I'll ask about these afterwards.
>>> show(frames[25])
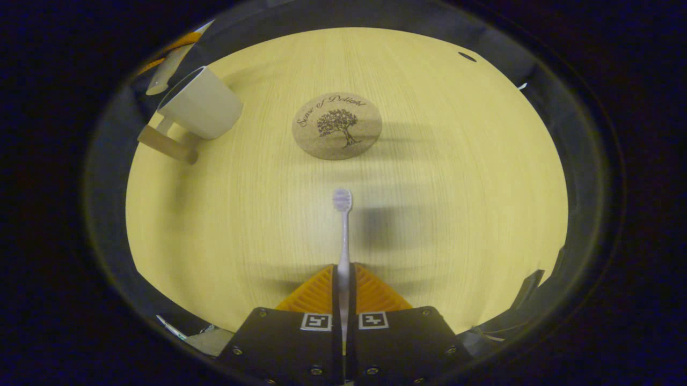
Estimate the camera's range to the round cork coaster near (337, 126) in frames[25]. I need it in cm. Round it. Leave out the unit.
17

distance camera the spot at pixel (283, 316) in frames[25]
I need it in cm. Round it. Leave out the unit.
6

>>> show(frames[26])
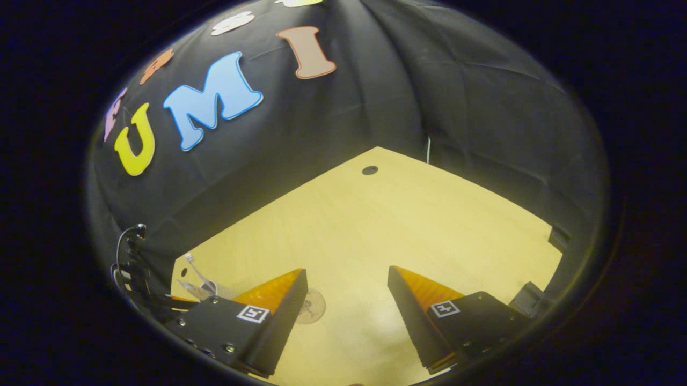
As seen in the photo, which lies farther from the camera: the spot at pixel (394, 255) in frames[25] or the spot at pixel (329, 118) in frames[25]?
spot at pixel (329, 118) in frames[25]

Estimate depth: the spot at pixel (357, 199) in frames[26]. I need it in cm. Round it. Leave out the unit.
49

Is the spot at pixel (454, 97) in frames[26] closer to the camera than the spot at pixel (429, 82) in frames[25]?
Nope.

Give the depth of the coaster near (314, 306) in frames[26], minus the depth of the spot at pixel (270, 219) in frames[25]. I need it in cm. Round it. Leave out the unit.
10

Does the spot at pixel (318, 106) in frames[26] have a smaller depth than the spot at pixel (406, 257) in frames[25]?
Nope.

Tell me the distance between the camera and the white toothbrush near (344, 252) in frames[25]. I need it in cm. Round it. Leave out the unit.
14

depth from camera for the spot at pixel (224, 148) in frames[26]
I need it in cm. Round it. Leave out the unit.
47

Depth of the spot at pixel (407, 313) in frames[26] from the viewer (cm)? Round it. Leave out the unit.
9

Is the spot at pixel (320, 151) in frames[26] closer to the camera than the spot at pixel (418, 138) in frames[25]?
Nope.

